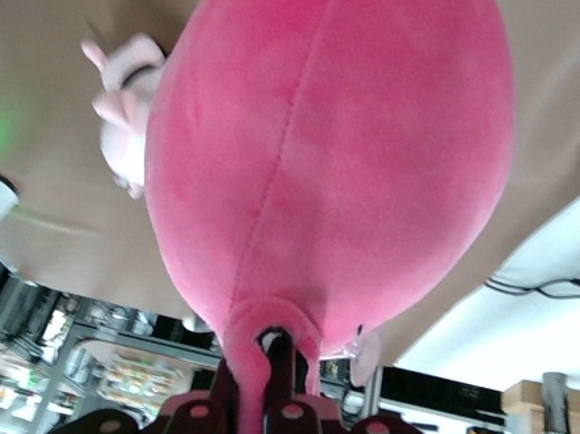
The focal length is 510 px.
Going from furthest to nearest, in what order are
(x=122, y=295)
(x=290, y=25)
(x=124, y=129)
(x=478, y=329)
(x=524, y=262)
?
1. (x=122, y=295)
2. (x=478, y=329)
3. (x=524, y=262)
4. (x=124, y=129)
5. (x=290, y=25)

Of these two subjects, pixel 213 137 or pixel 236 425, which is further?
pixel 213 137

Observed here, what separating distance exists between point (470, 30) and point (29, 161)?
36.63 inches

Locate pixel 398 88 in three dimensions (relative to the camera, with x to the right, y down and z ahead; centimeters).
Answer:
(3.6, -4.3, 16.7)

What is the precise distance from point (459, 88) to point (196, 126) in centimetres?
9.1

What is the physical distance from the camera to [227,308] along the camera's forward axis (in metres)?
0.159

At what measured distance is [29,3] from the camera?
58.4 centimetres

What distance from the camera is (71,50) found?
0.642 meters

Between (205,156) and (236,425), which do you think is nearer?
(236,425)

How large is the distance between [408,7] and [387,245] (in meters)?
0.082

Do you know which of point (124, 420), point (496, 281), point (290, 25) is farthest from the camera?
point (496, 281)

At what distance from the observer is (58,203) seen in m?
1.069

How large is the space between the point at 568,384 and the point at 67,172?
4.579 ft

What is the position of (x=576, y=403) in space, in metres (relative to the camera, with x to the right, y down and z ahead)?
(0.801, 0.520, 1.424)

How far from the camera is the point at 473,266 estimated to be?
929 mm

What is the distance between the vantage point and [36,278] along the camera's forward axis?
1607mm

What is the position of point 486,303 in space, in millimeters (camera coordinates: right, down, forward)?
(409, 180, 1064)

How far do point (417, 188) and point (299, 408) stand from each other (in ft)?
0.269

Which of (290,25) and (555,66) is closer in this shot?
(290,25)

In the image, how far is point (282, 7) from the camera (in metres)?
0.171

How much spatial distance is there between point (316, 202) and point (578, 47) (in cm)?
45.5

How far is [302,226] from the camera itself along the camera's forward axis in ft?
0.520

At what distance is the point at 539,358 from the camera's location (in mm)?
1290
